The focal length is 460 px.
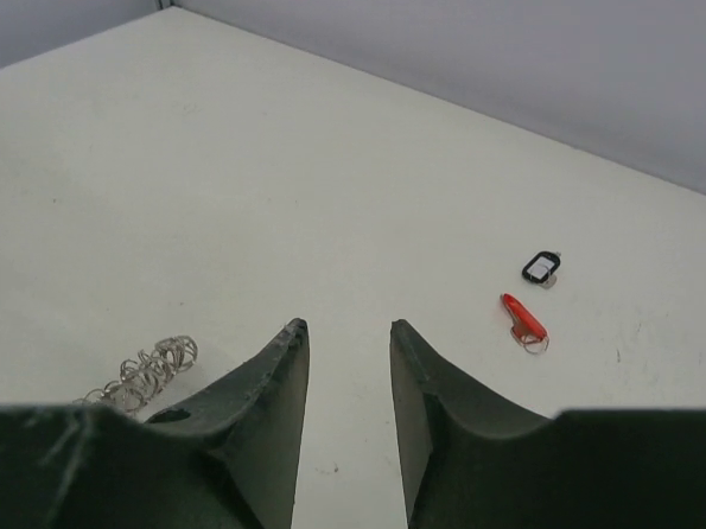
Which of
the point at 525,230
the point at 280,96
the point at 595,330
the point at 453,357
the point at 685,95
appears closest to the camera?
the point at 453,357

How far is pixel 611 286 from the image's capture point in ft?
1.365

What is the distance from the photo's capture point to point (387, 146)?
1.792ft

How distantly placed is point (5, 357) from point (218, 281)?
16.2 centimetres

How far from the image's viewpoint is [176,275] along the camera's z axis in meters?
0.397

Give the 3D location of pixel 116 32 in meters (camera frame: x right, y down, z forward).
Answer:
(-0.367, -0.360, 0.719)

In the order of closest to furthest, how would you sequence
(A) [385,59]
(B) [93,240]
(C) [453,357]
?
1. (C) [453,357]
2. (B) [93,240]
3. (A) [385,59]

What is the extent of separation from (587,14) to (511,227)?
0.822ft

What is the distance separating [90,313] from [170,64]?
1.434ft

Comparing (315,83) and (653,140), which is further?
(315,83)

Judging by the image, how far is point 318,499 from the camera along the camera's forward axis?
28.2 centimetres

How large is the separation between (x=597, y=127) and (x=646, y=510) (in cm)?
62.1

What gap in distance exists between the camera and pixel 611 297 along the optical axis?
0.407 metres

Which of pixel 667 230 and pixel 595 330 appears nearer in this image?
pixel 595 330

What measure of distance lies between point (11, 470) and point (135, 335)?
0.357 m

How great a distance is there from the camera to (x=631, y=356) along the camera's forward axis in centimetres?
36.6

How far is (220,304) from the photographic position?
37.9cm

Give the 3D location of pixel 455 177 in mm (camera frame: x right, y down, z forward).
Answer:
(113, -96, 514)

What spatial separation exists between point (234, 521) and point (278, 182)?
44.8cm

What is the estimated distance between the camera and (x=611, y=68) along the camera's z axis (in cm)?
51.2

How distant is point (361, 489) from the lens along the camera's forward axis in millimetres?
288

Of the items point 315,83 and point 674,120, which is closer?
point 674,120

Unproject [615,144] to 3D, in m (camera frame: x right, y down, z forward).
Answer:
(0.317, -0.145, 0.555)
